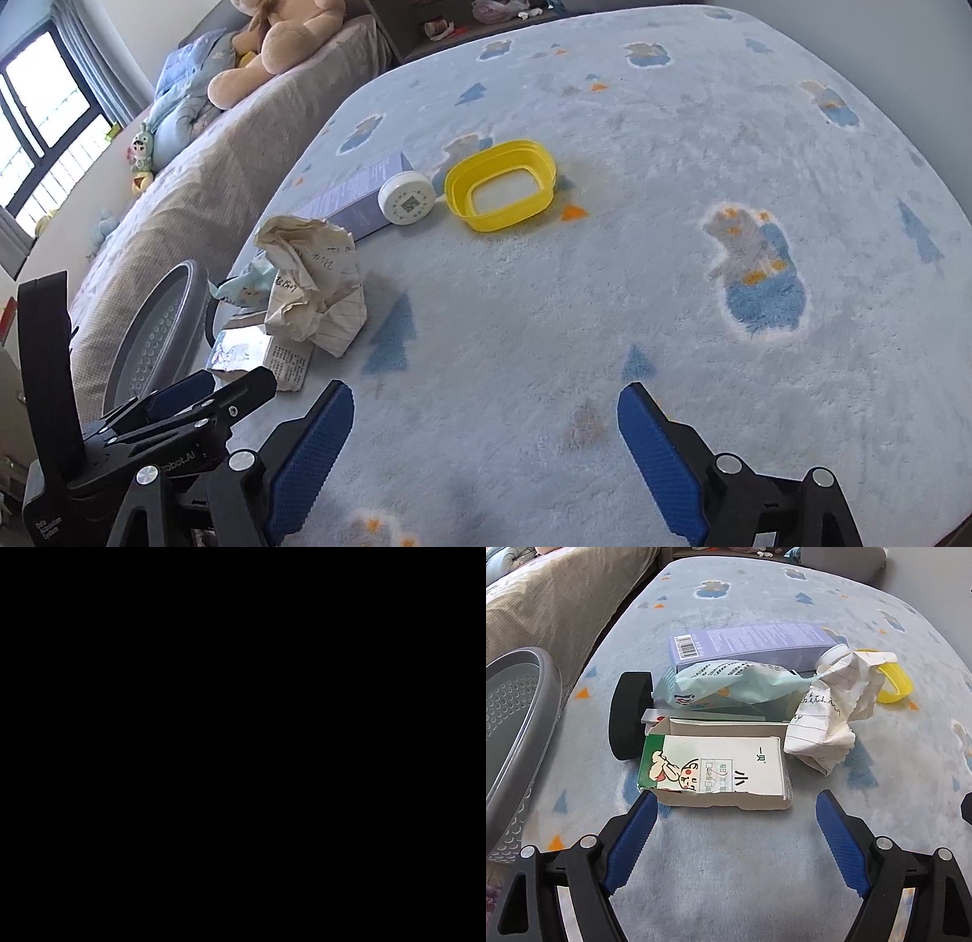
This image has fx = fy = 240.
Between the blue fleece table seen at (736, 889) and the purple box seen at (755, 647), the lens is nearest to the blue fleece table.
Between the pale green wrapper seen at (732, 685) and the grey chair seen at (842, 553), the lens is nearest to the pale green wrapper.
Between pixel (641, 562) and the torn green-and-white carton seen at (715, 771), the lens is nearest to the torn green-and-white carton seen at (715, 771).
Between pixel (772, 870) and pixel (663, 621), the lens is nearest to pixel (772, 870).
